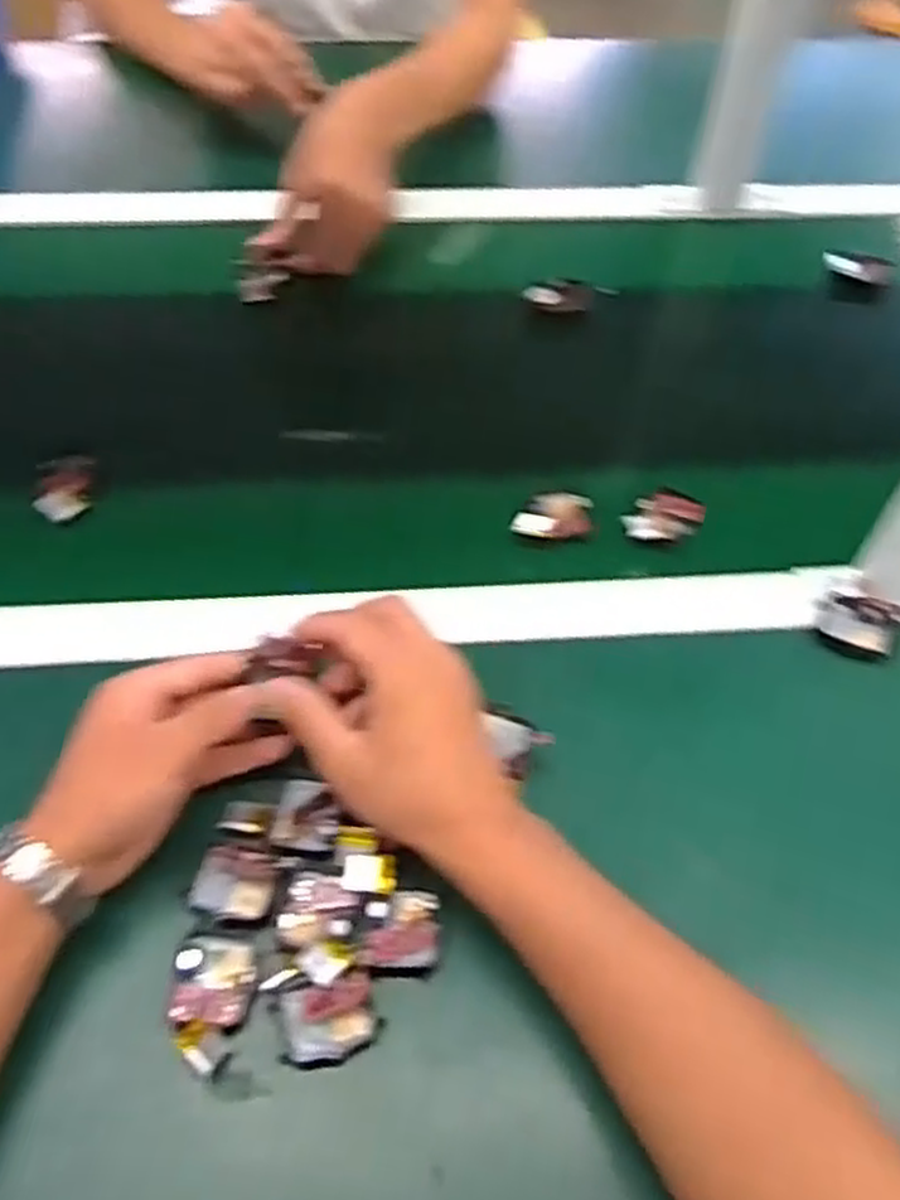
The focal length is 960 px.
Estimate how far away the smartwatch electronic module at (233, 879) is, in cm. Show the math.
Edge pixels: (191, 886), (276, 886)
Actual size ≈ 4.3 cm
Size in the image = 276 - 191 = 85 px
Depth = focal length * actual size / size in the image = 960 * 4.3 / 85 = 48.6 cm
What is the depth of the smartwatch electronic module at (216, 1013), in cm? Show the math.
Edge pixels: (222, 934), (204, 1079)
Actual size ≈ 6.7 cm
Size in the image = sqrt((222 - 204)^2 + (1079 - 934)^2) = 146 px
Depth = focal length * actual size / size in the image = 960 * 6.7 / 146 = 44.1 cm
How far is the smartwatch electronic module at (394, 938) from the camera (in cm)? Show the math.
Edge pixels: (399, 890), (399, 975)
Actual size ≈ 4.1 cm
Size in the image = 975 - 890 = 85 px
Depth = focal length * actual size / size in the image = 960 * 4.1 / 85 = 46.3 cm
